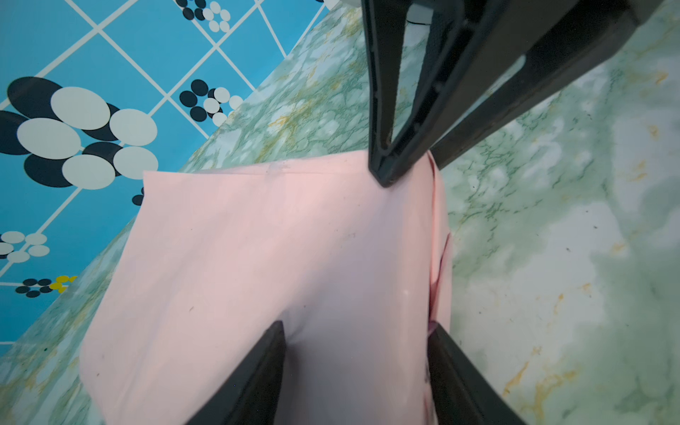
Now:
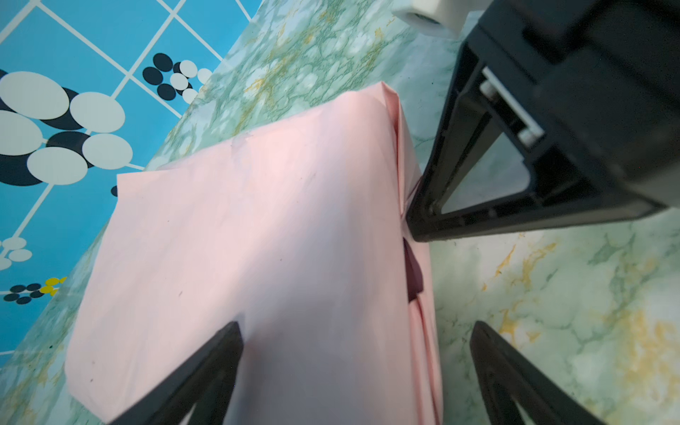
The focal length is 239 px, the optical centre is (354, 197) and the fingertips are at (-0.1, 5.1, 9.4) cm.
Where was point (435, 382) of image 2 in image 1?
out of view
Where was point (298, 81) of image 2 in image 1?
[320, 126]
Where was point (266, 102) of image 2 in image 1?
[287, 141]
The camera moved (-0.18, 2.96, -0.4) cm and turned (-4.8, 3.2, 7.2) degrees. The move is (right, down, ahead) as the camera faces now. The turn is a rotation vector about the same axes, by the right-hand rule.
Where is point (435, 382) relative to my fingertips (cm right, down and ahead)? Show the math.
Match in image 1: out of view, so can't triangulate
Estimated depth ≈ 11.2 cm
Right of the camera ≈ 3.8 cm
Down from the camera ≈ 8.2 cm
From the fingertips = (right, down, depth) - fingertips = (3.8, 8.2, 11.2) - (-0.1, 5.1, 9.4) = (3.9, 3.1, 1.8) cm
Between the fingers? no
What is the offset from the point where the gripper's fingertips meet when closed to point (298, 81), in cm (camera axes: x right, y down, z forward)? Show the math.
Match in image 1: (320, 126)
Lens distortion: small, but non-square pixels can throw off triangulation
Estimated depth ≈ 27.0 cm
Right of the camera ≈ -6.4 cm
Down from the camera ≈ -12.2 cm
From the fingertips = (right, down, depth) - fingertips = (-6.4, -12.2, 27.0) - (-0.1, 5.1, 9.4) = (-6.3, -17.3, 17.6) cm
Between the fingers? no
